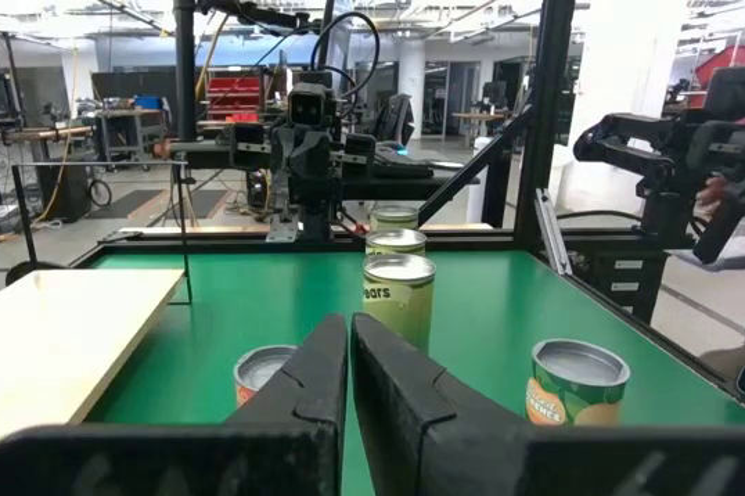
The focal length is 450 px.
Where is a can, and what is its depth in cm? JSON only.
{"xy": [578, 380], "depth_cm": 30.9}
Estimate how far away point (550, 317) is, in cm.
51.9
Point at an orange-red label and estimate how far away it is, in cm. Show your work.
Location: (544, 406)
Endpoints: (526, 401), (561, 401)
Size in pixels = 561 − 526 = 35 px
Real size ≈ 2.7 cm
Distance from the camera = focal length × real size / size in pixels = 450 × 2.7 / 35 = 34.7 cm
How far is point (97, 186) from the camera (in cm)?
484.9
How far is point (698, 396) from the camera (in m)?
0.38
